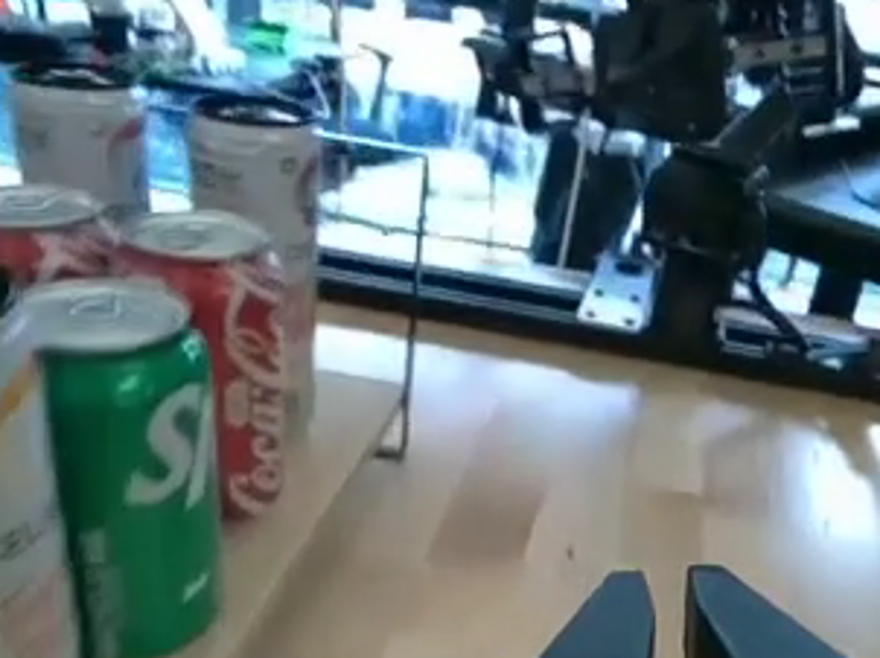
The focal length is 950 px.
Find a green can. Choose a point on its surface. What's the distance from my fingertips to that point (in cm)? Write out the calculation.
Where the fingertips would meet: pixel (652, 608), depth ≈ 11.0 cm
Green can: pixel (120, 342), depth ≈ 27.8 cm
Forward = object depth − fingertip depth = 27.8 − 11.0 = 16.8 cm
Right of the fingertips ≈ -14.2 cm
Down from the fingertips ≈ -4.9 cm
Total distance = √(forward² + right² + down²) = √(16.8² + (-14.2)² + (-4.9)²) = 22.5 cm
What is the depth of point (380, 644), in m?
0.42
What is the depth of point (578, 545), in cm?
50.9
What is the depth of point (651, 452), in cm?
61.5
